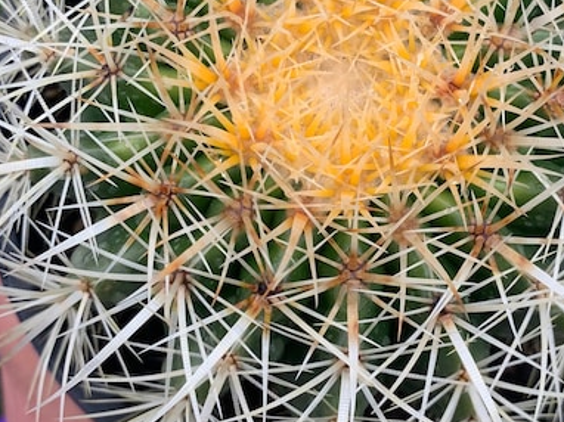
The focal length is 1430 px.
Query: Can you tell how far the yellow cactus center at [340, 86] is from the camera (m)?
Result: Roughly 0.370 m.
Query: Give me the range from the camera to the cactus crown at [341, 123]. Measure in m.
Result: 0.365 m or so.
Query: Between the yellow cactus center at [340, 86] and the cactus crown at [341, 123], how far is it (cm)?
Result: Roughly 1.1 cm.
